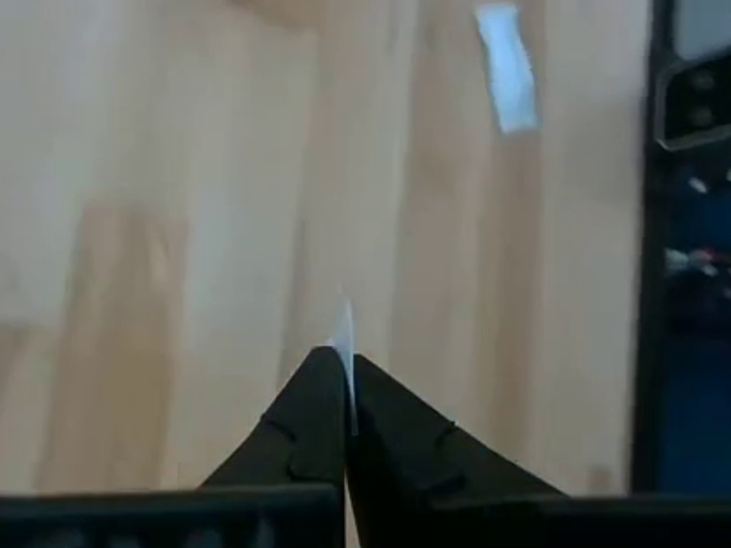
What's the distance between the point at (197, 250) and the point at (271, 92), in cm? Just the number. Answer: 7.5
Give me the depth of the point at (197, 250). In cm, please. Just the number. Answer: 22.1
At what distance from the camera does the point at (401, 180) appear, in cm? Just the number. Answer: 26.1
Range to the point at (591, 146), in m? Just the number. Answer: 0.307
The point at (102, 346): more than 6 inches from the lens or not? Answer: Yes.
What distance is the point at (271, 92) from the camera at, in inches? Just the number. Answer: 9.4
